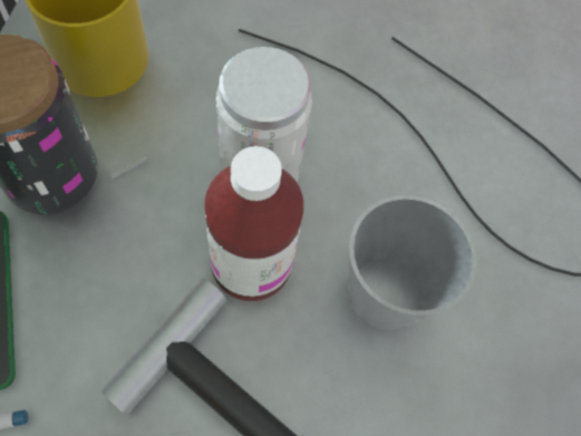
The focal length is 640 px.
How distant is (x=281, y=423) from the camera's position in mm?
459

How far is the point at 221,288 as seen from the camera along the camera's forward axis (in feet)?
1.685

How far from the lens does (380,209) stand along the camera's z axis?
0.460 m

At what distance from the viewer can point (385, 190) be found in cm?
56.2

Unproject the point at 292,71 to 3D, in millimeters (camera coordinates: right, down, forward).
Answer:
(2, -102, 438)

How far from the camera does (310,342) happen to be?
50.3cm

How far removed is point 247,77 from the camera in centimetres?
43.3

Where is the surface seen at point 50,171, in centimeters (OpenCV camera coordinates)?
(-18.0, -3.5, 46.8)

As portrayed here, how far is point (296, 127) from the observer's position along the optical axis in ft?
1.450

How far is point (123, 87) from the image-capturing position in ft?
1.904

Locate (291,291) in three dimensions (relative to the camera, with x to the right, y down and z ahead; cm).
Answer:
(0.1, 5.9, 51.8)

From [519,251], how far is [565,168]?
0.099m

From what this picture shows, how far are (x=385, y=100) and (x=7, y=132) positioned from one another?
33.8cm

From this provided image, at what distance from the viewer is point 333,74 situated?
610 mm
